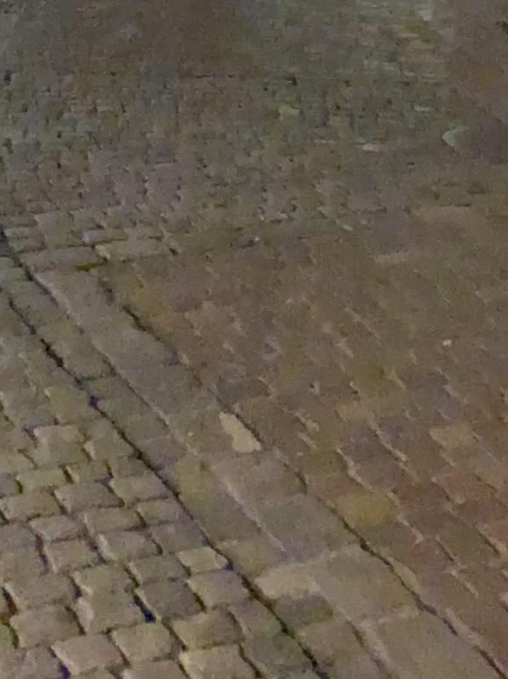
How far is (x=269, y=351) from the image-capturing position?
11.2ft

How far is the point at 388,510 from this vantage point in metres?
2.70

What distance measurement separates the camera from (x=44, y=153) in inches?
194

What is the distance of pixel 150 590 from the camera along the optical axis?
2.43 m

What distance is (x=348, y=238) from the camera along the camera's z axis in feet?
13.8

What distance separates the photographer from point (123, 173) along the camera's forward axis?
476 cm

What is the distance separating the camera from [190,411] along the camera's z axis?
3.10 m
